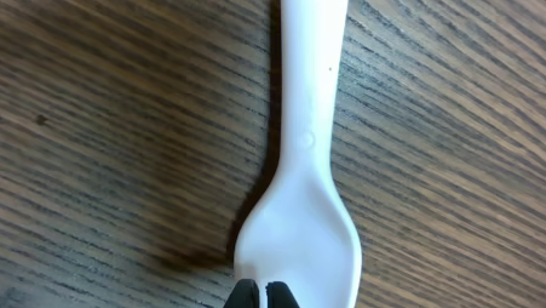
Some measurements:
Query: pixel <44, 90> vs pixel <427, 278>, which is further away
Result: pixel <427, 278>
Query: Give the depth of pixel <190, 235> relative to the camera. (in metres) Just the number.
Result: 0.105
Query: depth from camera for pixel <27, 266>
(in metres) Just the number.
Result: 0.100
